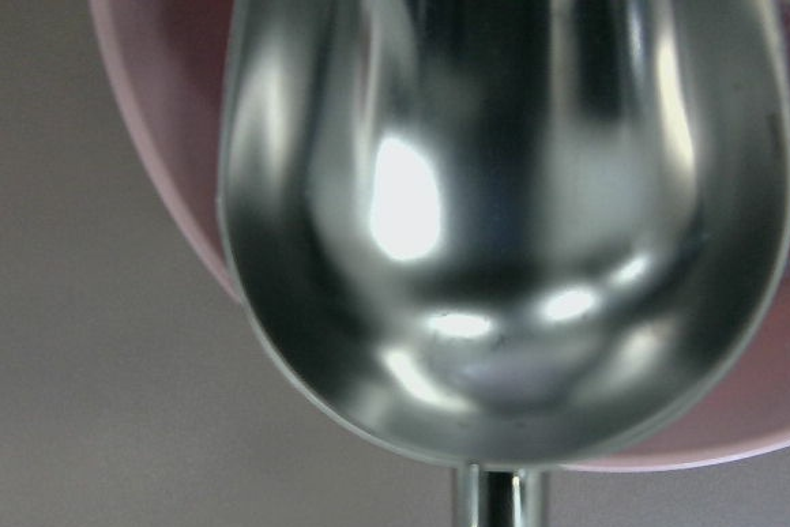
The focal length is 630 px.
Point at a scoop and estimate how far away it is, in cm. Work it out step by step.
Pixel: (507, 217)
Opposite edges: (256, 326), (755, 326)
Span in the image = 755 - 256 = 499 px
Physical span ≈ 8.1 cm
Depth = focal length * physical span / span in the image = 630 * 8.1 / 499 = 10.2 cm
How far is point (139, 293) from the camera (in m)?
0.227
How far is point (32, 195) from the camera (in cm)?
22.1
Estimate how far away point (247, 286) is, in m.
0.104
